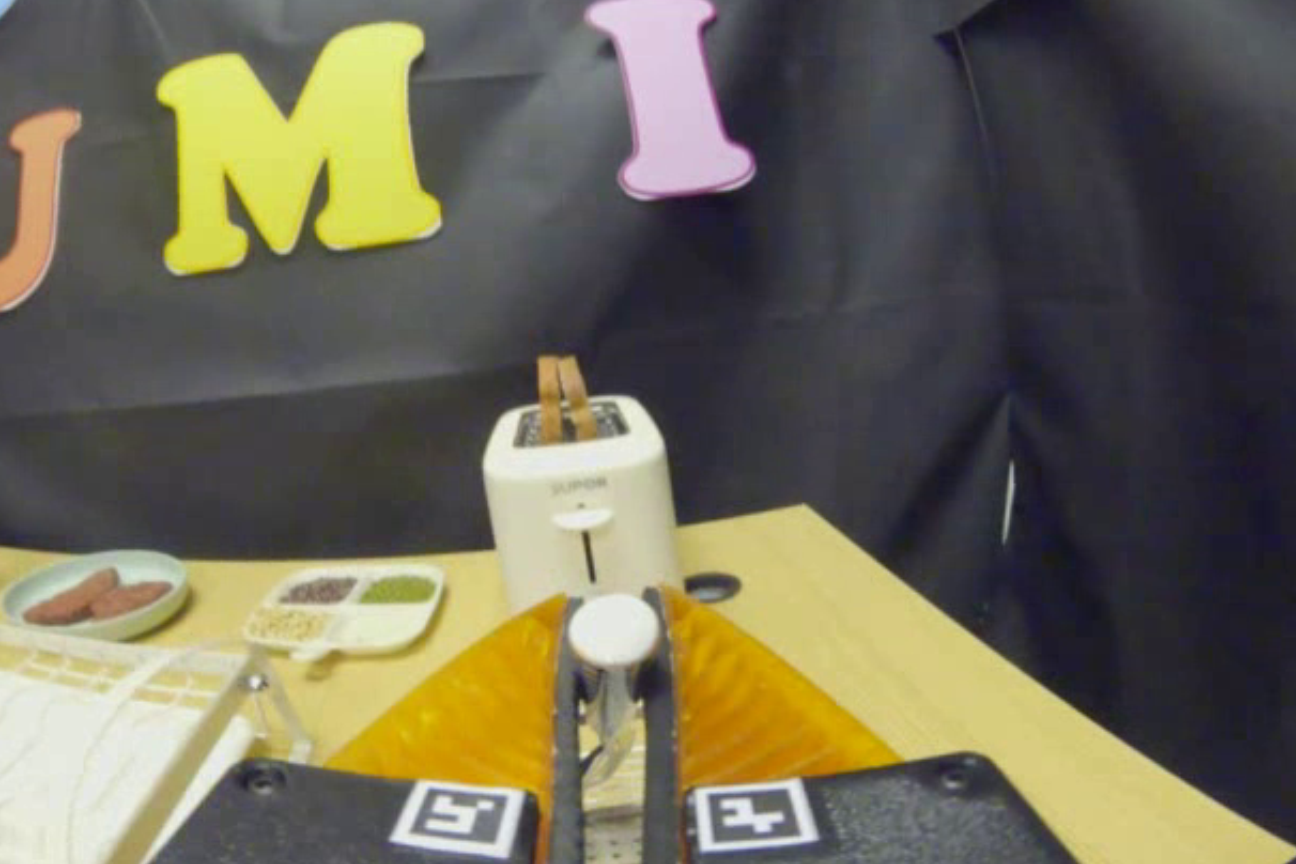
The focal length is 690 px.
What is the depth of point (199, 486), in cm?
69.2
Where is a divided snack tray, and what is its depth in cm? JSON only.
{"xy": [353, 608], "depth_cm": 51.9}
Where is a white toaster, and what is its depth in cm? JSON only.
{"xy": [572, 490], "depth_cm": 41.5}
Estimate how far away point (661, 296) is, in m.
0.776
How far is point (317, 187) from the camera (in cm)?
72.2
